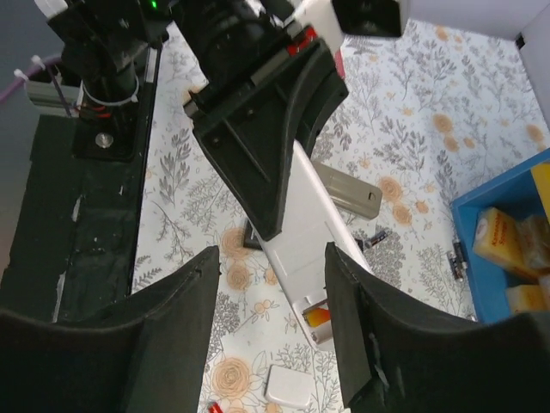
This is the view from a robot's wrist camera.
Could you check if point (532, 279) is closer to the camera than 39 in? Yes
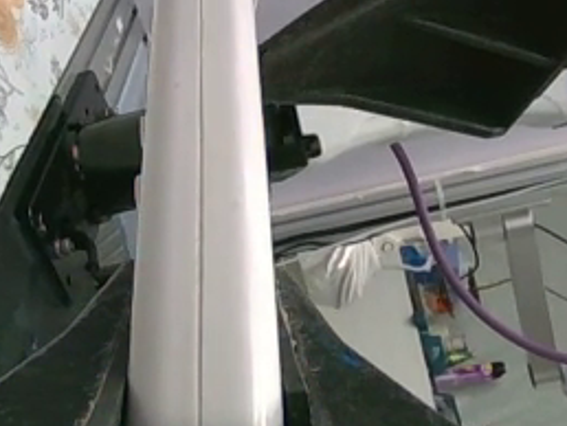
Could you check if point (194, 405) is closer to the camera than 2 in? No
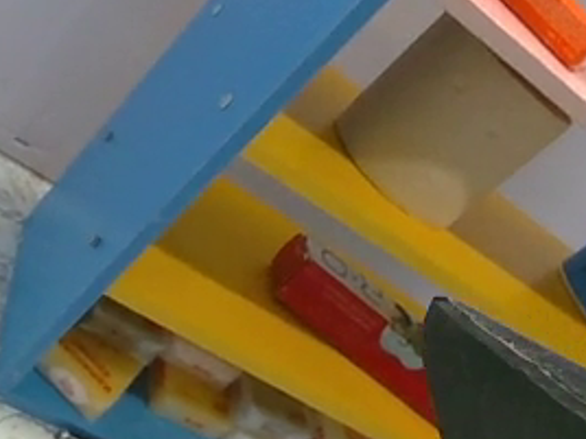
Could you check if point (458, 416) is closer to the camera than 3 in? No
